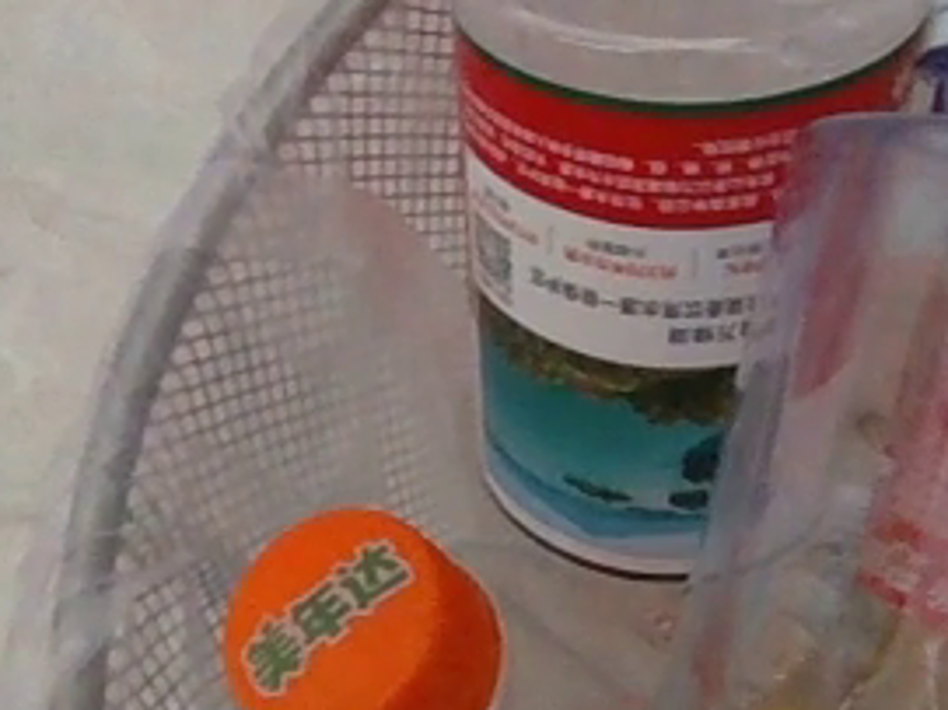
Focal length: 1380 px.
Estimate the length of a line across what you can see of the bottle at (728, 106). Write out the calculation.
Actual size ≈ 5.3 cm
Edges: (463, 106), (886, 106)
Size in pixels = 886 − 463 = 423 px
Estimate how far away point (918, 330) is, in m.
0.137
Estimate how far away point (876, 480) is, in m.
0.139
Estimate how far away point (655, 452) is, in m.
0.204
